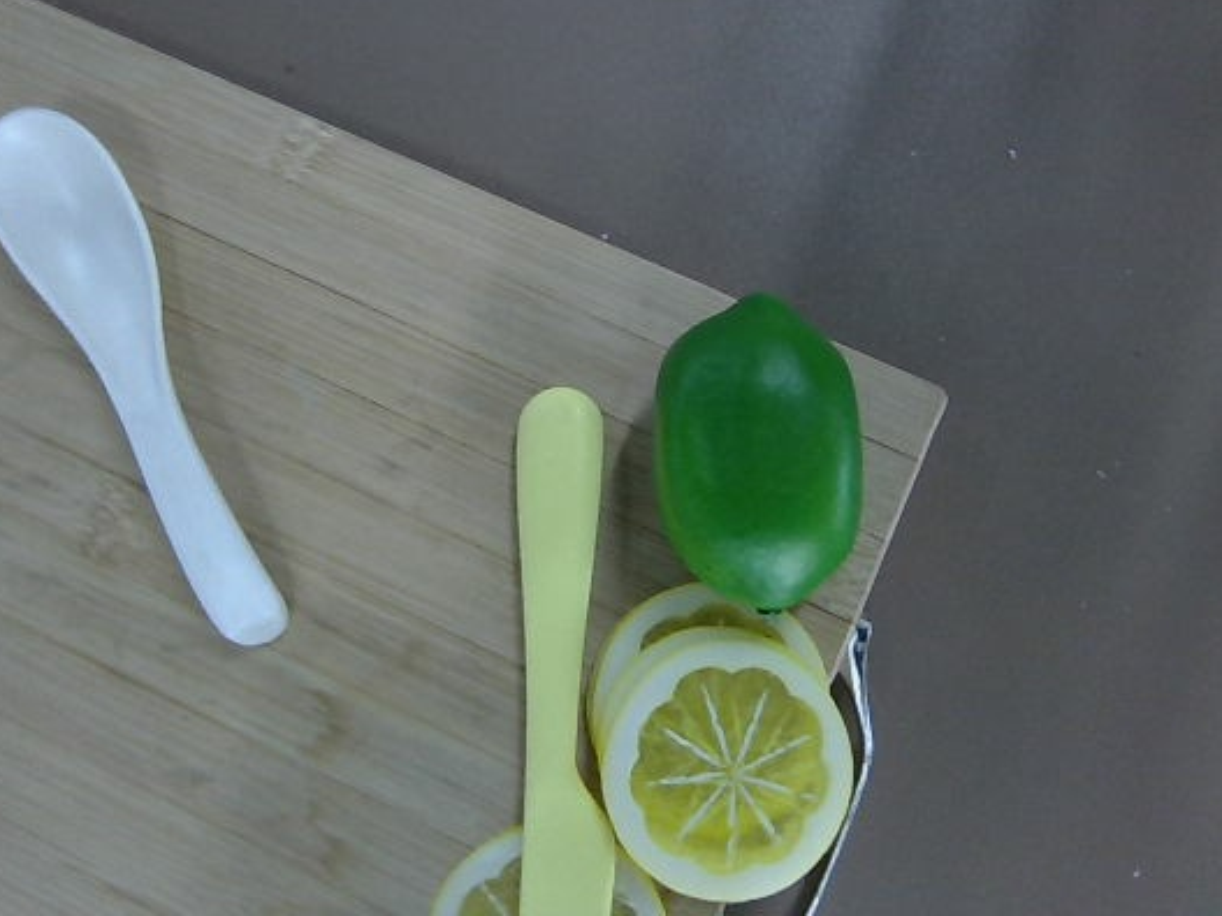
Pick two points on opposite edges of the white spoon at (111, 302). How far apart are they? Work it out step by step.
True span ≈ 14.7 cm
Opposite edges: (8, 115), (286, 616)
Span in pixels = √((286 − 8)² + (616 − 115)²) = 573 px
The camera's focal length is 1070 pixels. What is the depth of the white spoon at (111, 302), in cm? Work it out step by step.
Distance from the camera = focal length × true span / span in pixels = 1070 × 14.7 / 573 = 27.5 cm
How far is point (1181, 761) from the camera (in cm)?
27.7
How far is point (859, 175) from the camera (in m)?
0.304
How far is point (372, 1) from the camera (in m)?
0.316
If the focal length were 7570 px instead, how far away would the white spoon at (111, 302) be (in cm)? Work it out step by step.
Distance from the camera = focal length × true span / span in pixels = 7570 × 14.7 / 573 = 194.2 cm
